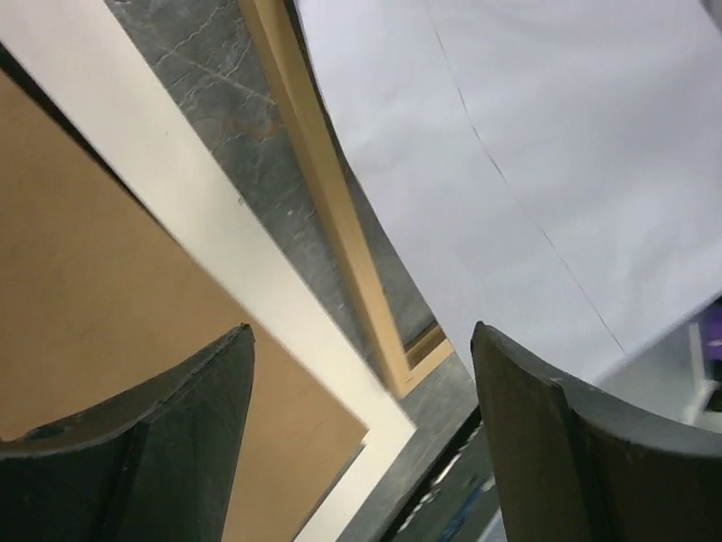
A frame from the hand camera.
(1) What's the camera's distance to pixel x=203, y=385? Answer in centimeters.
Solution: Pixel x=203, y=385 sits about 10.2 cm away.
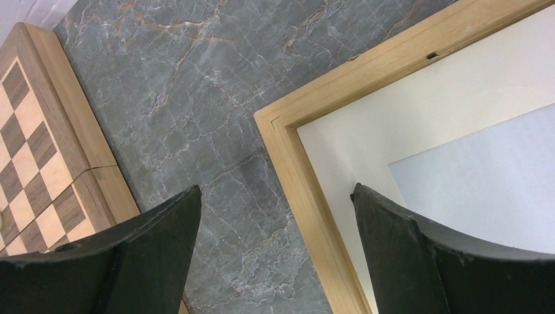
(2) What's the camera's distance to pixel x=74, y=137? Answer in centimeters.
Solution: Pixel x=74, y=137 sits about 21.4 cm away.
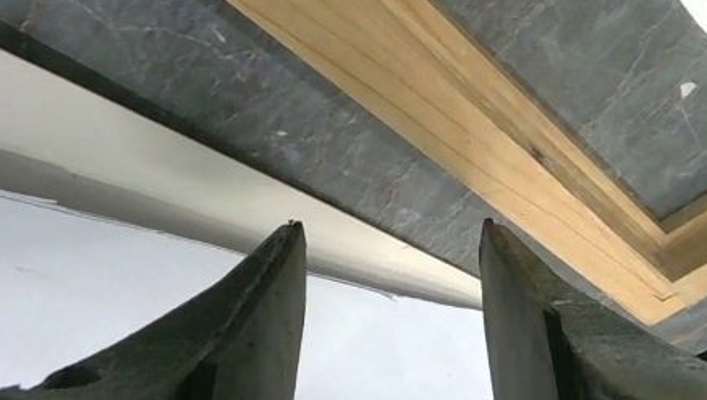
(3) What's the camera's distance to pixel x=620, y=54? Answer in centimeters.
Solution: Pixel x=620, y=54 sits about 15.0 cm away.
